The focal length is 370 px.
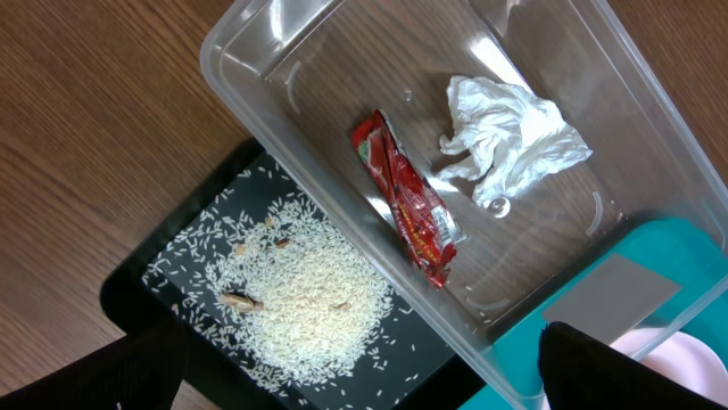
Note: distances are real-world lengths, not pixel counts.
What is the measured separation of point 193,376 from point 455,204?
0.264 metres

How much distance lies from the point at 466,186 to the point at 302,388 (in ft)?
0.766

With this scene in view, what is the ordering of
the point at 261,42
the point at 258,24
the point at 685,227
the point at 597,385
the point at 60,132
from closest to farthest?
the point at 597,385 < the point at 258,24 < the point at 261,42 < the point at 60,132 < the point at 685,227

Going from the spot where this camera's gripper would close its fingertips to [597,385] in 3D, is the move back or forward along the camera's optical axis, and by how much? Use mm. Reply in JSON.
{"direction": "back", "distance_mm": 22}

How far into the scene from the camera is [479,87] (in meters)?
0.239

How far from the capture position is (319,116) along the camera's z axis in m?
0.288

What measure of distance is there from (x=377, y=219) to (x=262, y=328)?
5.45 inches

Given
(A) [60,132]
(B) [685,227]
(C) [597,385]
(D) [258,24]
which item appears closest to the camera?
(C) [597,385]

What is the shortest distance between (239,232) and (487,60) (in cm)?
24.0

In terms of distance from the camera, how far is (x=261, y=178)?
293 millimetres

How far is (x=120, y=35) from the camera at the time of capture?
10.63 inches

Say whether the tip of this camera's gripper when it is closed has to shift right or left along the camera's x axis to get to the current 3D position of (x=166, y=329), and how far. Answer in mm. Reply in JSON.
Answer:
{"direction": "left", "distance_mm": 46}

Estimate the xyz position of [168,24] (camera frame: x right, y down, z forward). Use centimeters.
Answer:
(-14.6, -13.4, 27.0)

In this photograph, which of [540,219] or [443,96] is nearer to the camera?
[443,96]

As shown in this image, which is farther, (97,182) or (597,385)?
(97,182)

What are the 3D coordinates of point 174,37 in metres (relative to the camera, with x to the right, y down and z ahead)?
(-0.143, -0.125, 0.272)

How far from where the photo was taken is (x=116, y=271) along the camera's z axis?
11.78 inches

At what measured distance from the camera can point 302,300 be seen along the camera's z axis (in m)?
0.316

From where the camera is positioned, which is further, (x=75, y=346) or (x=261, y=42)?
(x=75, y=346)

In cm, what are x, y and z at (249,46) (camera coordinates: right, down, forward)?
(-7.7, -10.5, 24.2)

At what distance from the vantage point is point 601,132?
29.4 centimetres

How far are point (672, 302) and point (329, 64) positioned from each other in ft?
1.000

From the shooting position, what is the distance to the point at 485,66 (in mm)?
289

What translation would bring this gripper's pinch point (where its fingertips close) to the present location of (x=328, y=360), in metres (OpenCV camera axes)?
(-0.033, 0.104, 0.235)

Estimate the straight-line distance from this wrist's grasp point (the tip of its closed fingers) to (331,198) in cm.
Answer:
12.5

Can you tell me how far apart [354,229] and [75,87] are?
24.4 centimetres

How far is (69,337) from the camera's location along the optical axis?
315 mm
